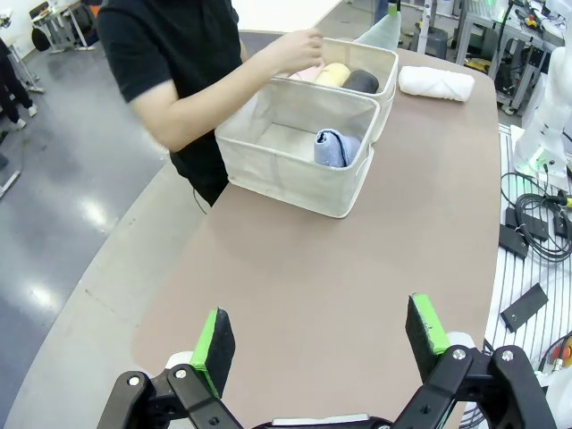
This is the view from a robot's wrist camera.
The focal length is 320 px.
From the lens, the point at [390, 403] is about 0.44 m away.
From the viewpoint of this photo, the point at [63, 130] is 2.42 m away.
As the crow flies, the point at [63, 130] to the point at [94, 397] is 2.35 m.
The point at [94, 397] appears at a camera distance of 1.22 m.
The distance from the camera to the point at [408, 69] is 0.80 m.
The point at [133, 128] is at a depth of 2.26 m.
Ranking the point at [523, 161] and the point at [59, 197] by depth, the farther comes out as the point at [59, 197].
